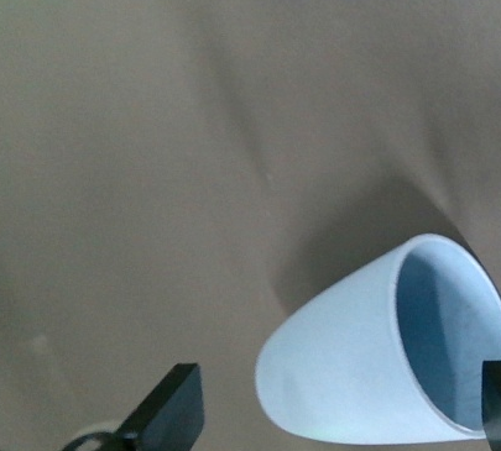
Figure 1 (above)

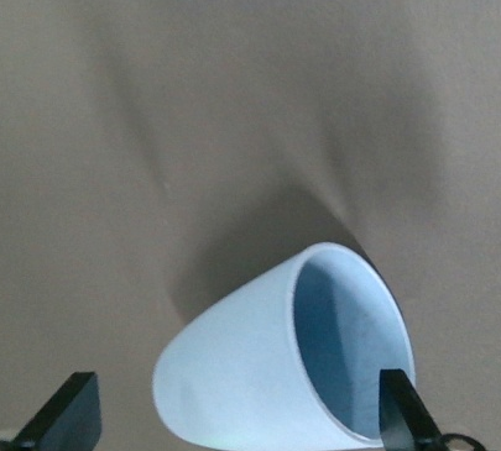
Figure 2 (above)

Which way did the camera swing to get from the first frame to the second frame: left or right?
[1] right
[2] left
1

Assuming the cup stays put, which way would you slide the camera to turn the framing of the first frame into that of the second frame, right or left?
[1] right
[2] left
1

